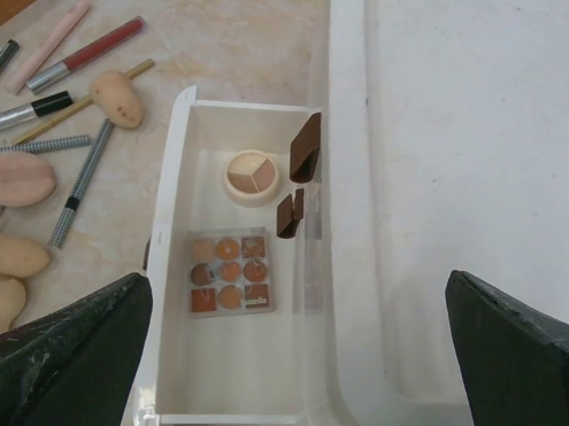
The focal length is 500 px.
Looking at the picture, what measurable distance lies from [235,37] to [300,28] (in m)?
0.073

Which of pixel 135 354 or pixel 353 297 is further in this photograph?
pixel 353 297

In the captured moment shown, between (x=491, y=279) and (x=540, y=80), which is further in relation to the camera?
(x=540, y=80)

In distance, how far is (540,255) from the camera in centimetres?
18.4

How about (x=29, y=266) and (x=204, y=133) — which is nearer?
(x=29, y=266)

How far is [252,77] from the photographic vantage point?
512 mm

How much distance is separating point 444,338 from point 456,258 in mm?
30

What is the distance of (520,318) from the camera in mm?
102

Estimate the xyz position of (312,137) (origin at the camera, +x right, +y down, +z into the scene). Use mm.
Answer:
(13, -35, 233)

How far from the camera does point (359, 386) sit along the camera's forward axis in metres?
0.152

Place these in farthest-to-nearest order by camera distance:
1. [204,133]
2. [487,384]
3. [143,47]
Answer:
[143,47]
[204,133]
[487,384]

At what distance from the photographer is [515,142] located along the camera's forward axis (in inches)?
8.06

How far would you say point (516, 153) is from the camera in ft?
0.664

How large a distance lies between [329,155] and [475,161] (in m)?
0.063

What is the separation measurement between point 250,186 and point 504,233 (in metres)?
0.273

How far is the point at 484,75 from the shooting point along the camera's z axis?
0.219 meters

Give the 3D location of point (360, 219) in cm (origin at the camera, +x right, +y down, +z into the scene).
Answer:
(2.7, 0.3, 17.6)

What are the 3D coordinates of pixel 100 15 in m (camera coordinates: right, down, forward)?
(-0.193, -0.208, 0.533)

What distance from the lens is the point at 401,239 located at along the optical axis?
18.3 centimetres

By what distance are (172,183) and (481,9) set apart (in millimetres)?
235

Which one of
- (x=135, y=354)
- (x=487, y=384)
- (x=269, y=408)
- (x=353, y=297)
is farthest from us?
(x=269, y=408)

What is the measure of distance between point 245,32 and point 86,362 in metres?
0.486

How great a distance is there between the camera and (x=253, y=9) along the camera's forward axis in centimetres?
55.1
